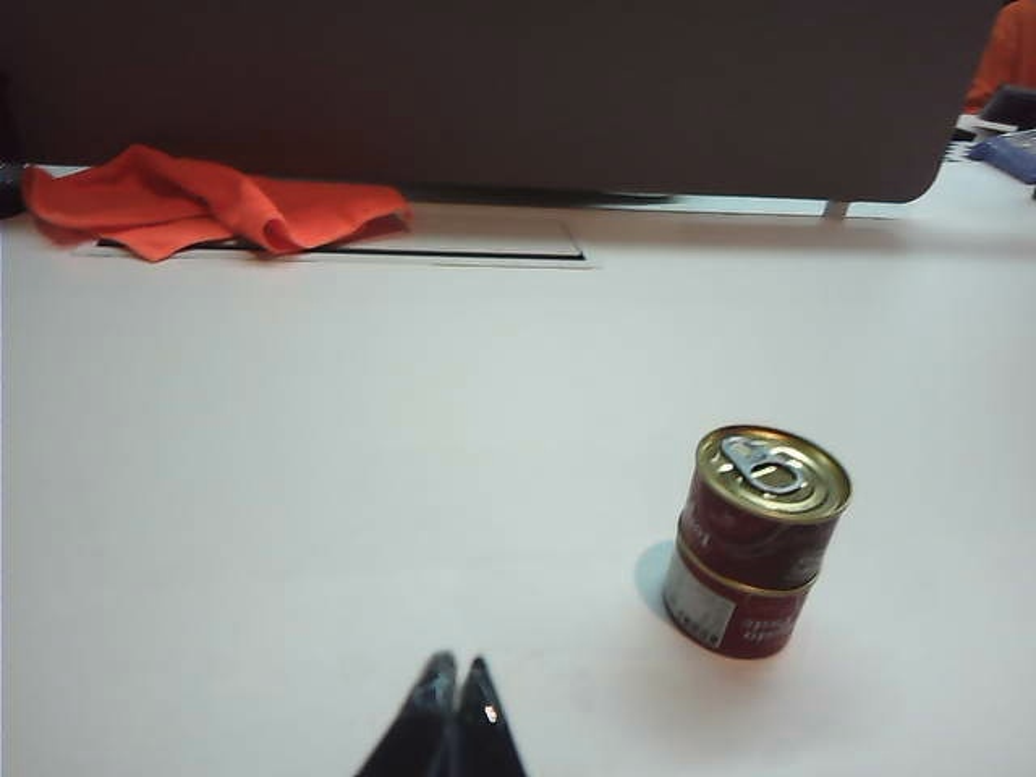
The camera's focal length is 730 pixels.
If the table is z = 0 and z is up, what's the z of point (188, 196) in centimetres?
It's 1.6 cm up.
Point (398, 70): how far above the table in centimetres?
Its height is 11.7 cm.
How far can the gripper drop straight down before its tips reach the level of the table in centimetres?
I'd estimate 14.2 cm.
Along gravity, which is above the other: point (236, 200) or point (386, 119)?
It's point (386, 119).
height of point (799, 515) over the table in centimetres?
Its height is 7.4 cm.
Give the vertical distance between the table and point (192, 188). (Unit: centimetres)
Its height is 2.7 cm.
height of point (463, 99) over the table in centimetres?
It's 9.8 cm up.
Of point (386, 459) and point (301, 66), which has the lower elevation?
Point (386, 459) is lower.
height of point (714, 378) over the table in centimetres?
It's 0.0 cm up.
